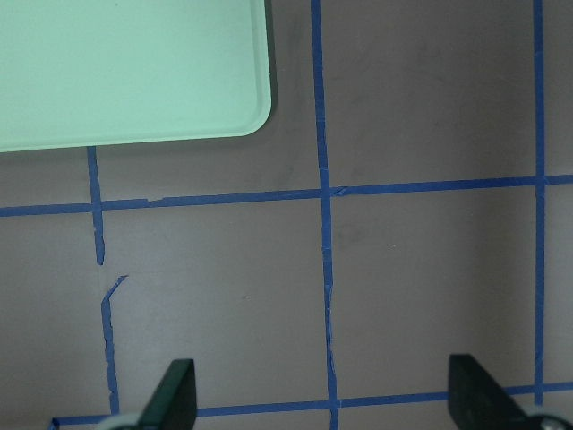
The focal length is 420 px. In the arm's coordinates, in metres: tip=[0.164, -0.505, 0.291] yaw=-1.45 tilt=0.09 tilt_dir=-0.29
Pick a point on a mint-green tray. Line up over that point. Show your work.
Mint-green tray: pixel (98, 72)
Spot straight below the gripper: (292, 263)
Offset right in the picture: about -0.195 m
Offset up in the picture: about 0.204 m
Picture right, in the arm's axes = (cos(yaw), sin(yaw)) = (cos(-1.45), sin(-1.45)) = (0.121, -0.993)
Picture up, in the arm's axes = (-sin(yaw), cos(yaw)) = (0.993, 0.121)
Move = offset right * picture right + offset up * picture up = -0.195 * (0.121, -0.993) + 0.204 * (0.993, 0.121) = (0.179, 0.218) m
Goal = tip + move = (0.164, -0.505) + (0.179, 0.218) = (0.343, -0.287) m
Distance to move = sqrt(0.179^2 + 0.218^2) = 0.282 m
Lined up already (within 0.02 m)? 0.282 >= 0.02, so no
